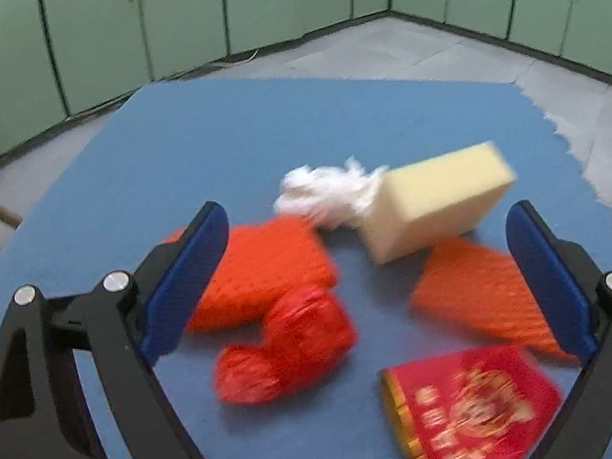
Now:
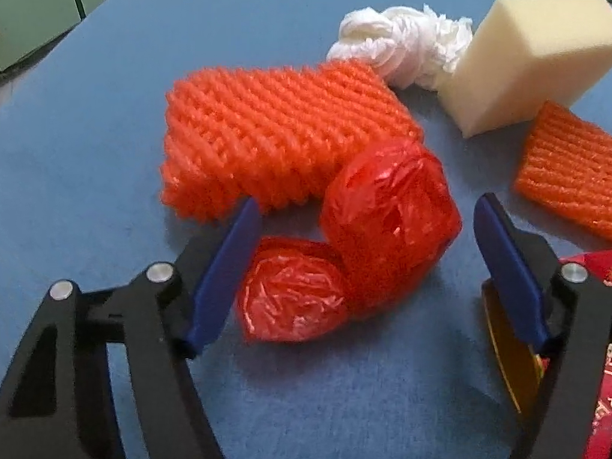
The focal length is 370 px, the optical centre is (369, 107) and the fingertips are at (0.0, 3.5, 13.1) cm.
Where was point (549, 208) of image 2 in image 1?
[438, 316]
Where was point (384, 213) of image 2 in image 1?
[292, 335]
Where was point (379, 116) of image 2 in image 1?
[304, 263]
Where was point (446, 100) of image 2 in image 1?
[363, 238]
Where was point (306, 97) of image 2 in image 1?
[253, 249]
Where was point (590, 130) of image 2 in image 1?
[480, 251]
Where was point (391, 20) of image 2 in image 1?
[317, 182]
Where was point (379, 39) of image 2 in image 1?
[309, 198]
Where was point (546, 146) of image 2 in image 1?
[436, 271]
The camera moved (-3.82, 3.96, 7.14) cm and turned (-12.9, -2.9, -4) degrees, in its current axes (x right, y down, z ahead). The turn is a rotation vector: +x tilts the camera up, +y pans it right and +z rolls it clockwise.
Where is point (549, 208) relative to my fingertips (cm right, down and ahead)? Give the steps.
In image 1: (438, 316)
Lens distortion: too large to triangulate
Depth by eye ~ 15.4 cm
Right of the camera ~ 8.5 cm
Down from the camera ~ 4.7 cm
From the fingertips = (right, down, depth) - fingertips = (8.5, 4.7, 15.4) - (0.0, 3.5, 13.1) = (8.5, 1.2, 2.3) cm
Between the fingers? no
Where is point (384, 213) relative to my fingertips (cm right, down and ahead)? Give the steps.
In image 1: (292, 335)
Lens distortion: too large to triangulate
Depth by eye ~ 9.9 cm
Right of the camera = (x - centre x) * depth / focal length = (384 - 369) * 9.9 / 370 = 0.4 cm
Down from the camera = (y - centre y) * depth / focal length = (213 - 107) * 9.9 / 370 = 2.8 cm
From the fingertips = (right, down, depth) - fingertips = (0.4, 2.8, 9.9) - (0.0, 3.5, 13.1) = (0.4, -0.7, -3.2) cm
Between the fingers? maybe
